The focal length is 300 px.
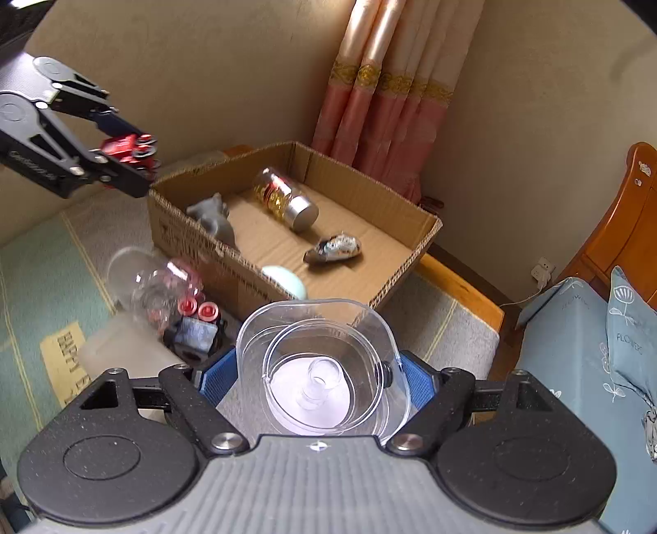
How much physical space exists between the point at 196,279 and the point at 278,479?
25.8 centimetres

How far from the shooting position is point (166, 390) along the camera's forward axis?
0.249 ft

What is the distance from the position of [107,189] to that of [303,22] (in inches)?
19.54

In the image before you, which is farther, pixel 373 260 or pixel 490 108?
pixel 490 108

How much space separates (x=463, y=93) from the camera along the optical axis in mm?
935

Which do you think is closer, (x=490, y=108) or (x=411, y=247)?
(x=411, y=247)

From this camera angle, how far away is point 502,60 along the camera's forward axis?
762 millimetres

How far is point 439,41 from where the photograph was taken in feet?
1.897

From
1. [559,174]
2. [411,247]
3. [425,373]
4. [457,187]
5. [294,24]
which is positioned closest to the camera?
[425,373]

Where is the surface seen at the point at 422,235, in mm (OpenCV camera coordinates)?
(142, -63, 394)

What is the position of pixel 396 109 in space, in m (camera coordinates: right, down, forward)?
(0.200, -0.436, 0.667)

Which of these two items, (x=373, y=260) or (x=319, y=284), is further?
(x=373, y=260)

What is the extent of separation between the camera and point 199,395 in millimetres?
75

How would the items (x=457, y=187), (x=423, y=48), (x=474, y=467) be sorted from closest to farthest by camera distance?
(x=474, y=467), (x=423, y=48), (x=457, y=187)

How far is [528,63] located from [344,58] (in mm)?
820

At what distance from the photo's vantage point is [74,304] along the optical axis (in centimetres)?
24.6

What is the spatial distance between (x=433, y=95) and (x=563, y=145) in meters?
0.573

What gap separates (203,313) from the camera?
0.831 feet

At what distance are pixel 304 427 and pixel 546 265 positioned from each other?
53.50 inches

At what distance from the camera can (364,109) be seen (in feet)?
1.964

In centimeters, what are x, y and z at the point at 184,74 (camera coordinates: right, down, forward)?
(-21.3, -33.3, 37.2)

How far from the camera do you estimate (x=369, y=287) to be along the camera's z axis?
1.102 feet

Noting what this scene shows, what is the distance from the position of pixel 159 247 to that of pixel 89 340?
157 mm
